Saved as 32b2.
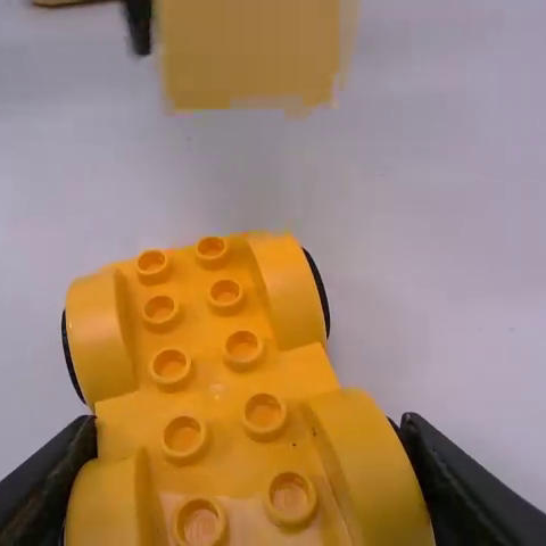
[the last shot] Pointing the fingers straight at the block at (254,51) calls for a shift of 0.0 cm to the right and 7.4 cm up.
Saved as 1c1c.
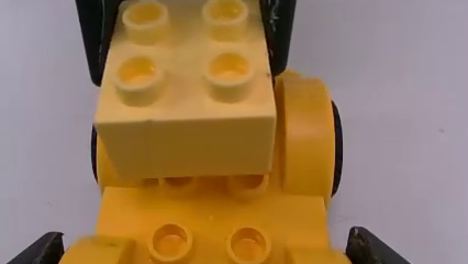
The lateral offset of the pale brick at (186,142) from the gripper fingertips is 0.4 cm to the left.
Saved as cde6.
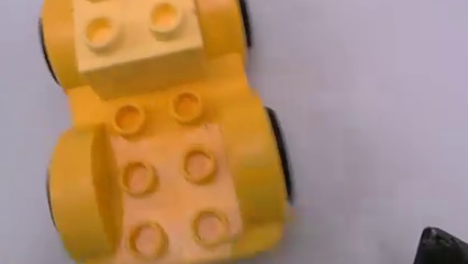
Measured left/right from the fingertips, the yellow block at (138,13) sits 1.7 cm to the left.
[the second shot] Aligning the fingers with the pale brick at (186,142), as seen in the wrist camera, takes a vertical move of 2.7 cm up.
